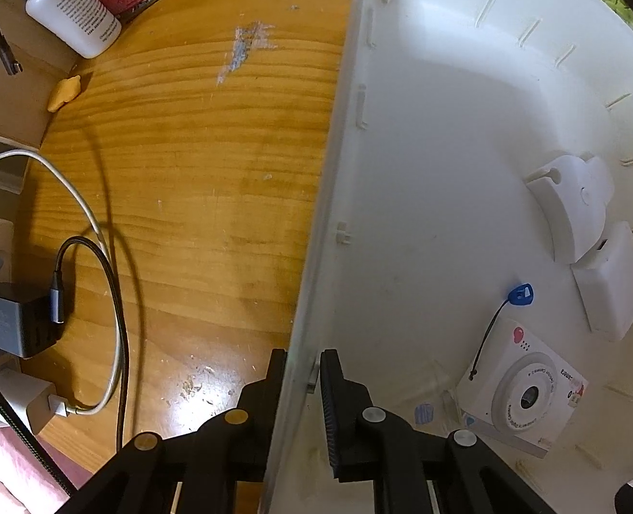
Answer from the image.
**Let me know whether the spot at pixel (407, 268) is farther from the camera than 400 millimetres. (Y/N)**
N

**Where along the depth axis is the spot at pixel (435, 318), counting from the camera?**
about 218 millimetres

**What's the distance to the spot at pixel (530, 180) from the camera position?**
about 215 millimetres

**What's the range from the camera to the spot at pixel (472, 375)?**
about 204 millimetres

